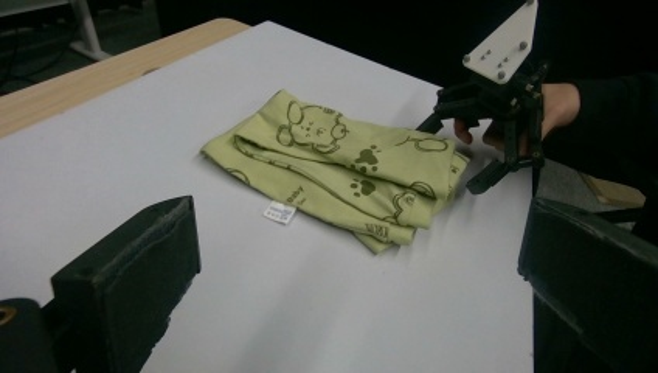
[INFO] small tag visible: True.
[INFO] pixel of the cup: Can't see any cup.
